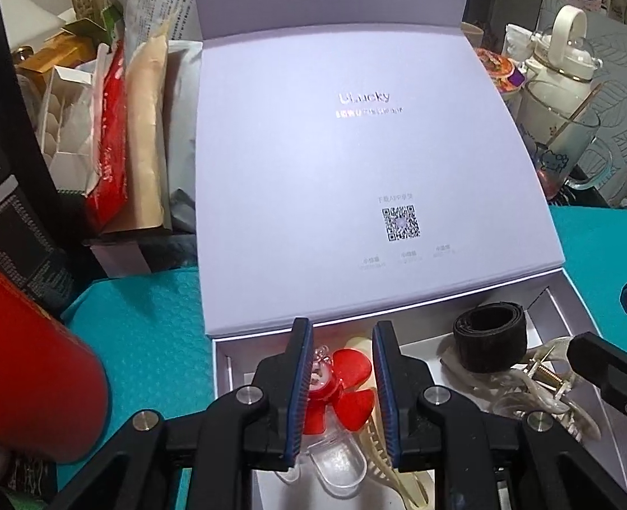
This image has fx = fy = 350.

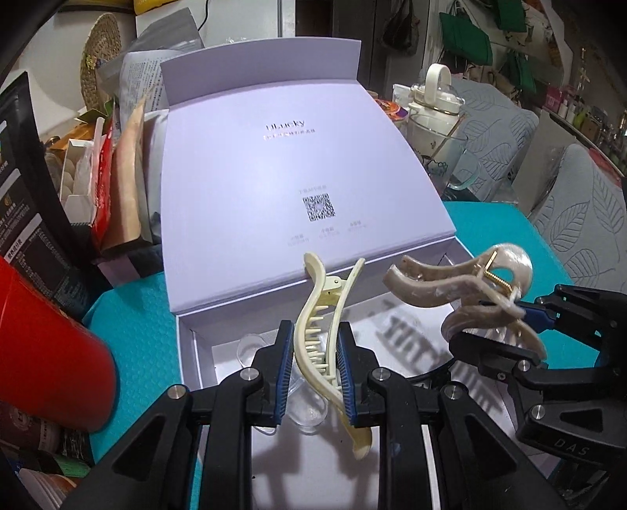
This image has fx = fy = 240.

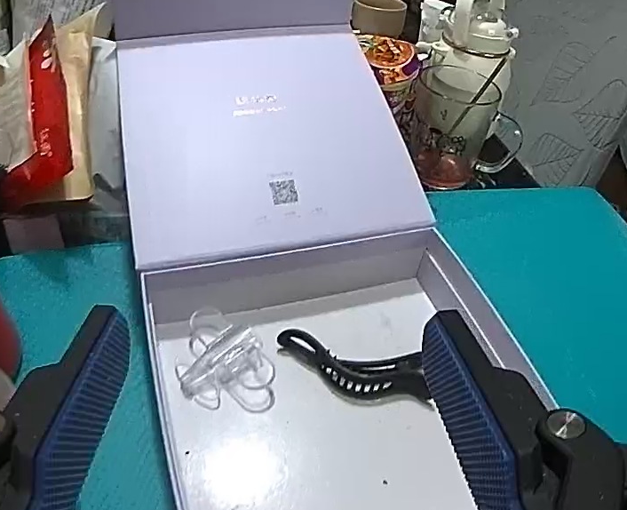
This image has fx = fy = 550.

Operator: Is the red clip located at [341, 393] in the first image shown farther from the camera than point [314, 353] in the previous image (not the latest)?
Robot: yes
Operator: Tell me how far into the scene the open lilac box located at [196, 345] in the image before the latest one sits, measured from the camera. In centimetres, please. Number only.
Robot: 14.1
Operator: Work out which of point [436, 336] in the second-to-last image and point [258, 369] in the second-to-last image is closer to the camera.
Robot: point [258, 369] in the second-to-last image
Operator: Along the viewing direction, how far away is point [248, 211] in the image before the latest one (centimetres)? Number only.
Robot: 15.4
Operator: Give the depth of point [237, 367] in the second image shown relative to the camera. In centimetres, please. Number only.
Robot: 16.2
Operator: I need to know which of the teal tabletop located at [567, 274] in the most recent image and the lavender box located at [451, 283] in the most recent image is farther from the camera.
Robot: teal tabletop
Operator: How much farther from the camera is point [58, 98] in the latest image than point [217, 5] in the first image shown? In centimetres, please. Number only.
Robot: 17.1
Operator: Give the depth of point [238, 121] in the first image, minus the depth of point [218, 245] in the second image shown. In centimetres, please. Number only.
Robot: 5.4
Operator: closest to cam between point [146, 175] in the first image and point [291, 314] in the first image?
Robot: point [291, 314] in the first image
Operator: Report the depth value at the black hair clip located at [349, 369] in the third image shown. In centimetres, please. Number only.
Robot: 35.4
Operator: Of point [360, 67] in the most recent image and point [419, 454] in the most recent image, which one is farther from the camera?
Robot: point [360, 67] in the most recent image
